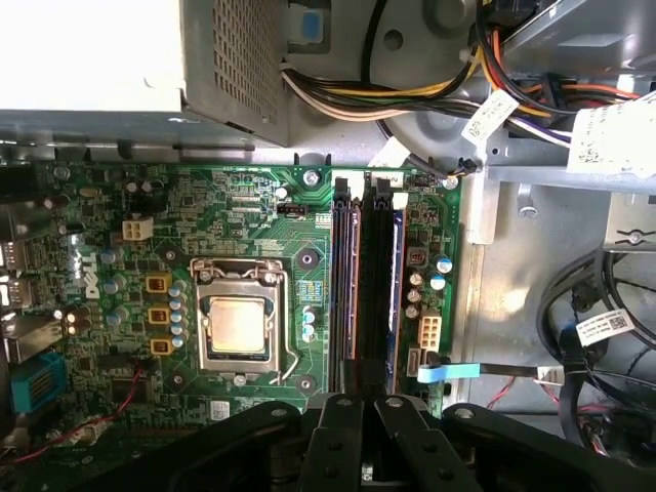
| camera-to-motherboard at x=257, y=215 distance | 21.6 centimeters |
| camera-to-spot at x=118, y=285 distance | 22.3 centimeters |
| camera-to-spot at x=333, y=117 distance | 21.4 centimeters |
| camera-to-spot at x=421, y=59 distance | 20.8 centimeters |
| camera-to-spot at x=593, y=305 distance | 23.7 centimeters |
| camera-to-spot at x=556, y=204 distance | 22.8 centimeters |
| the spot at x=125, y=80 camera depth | 6.8 centimeters |
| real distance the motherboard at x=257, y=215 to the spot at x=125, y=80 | 14.8 centimeters |
